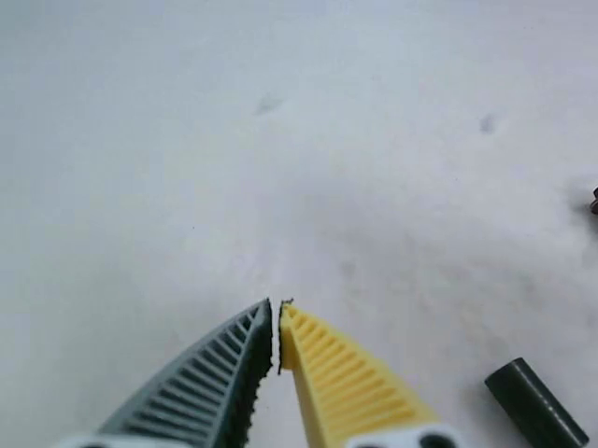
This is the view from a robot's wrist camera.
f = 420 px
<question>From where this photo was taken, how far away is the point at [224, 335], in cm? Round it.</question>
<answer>About 11 centimeters from the camera.</answer>
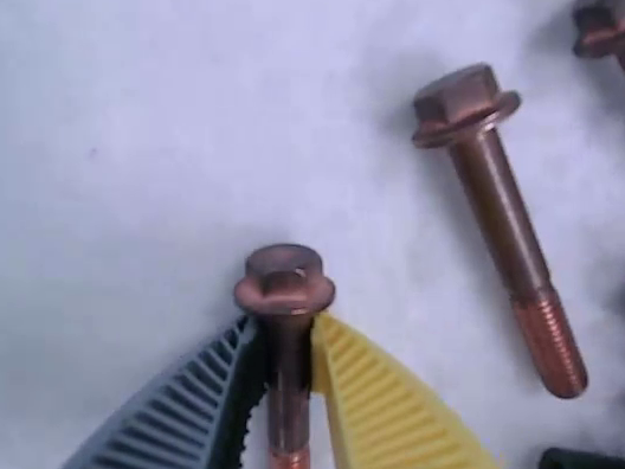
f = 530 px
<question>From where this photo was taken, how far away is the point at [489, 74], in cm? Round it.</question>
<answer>About 10 centimeters from the camera.</answer>
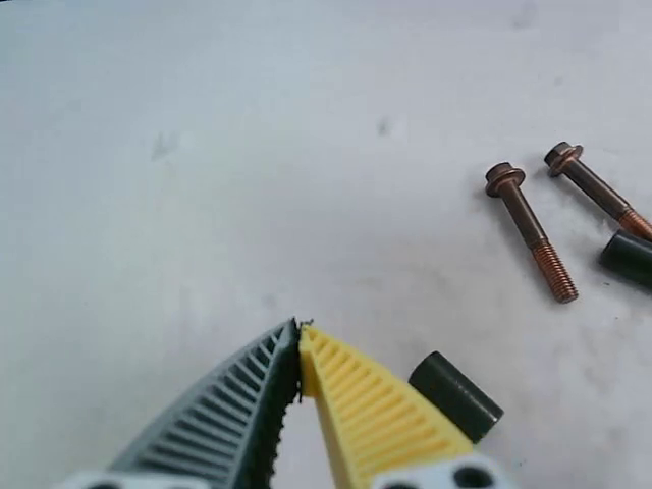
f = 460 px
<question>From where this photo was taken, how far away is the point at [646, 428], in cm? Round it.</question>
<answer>About 18 centimeters from the camera.</answer>
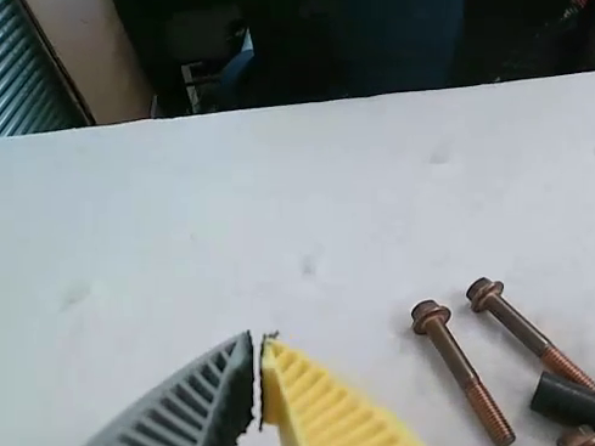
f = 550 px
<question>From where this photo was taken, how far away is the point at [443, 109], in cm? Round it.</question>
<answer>About 38 centimeters from the camera.</answer>
